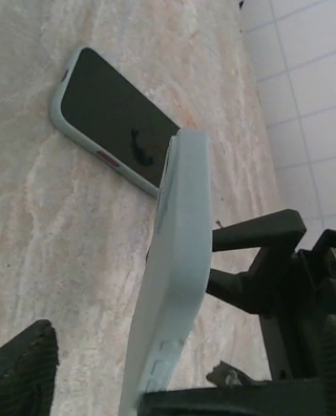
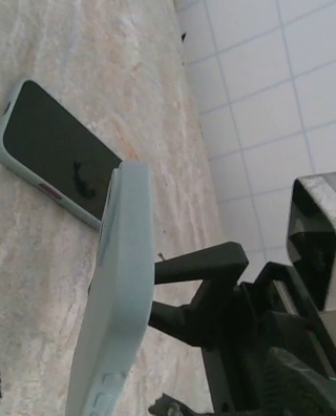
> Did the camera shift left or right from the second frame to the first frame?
left
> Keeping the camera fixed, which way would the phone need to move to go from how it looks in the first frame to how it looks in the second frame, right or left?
left
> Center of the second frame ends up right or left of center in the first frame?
right
